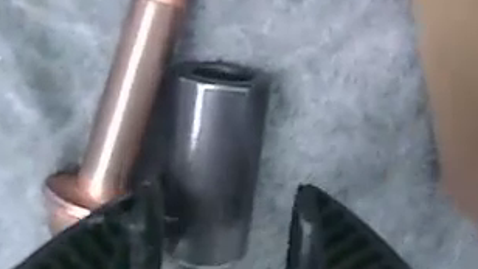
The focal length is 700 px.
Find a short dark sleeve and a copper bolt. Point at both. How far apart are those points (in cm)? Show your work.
Short dark sleeve: at (216, 154), depth ≈ 12.1 cm
Copper bolt: at (143, 31), depth ≈ 12.4 cm
Gap across the image ≈ 2.5 cm
Depth gap = 12.4 − 12.1 = 0.3 cm
Total distance = √(gap across the image² + depth gap²) = √(2.5² + 0.3²) = 2.5 cm
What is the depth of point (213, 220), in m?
0.122
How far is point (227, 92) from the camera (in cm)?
12.1
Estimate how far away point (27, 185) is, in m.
0.133
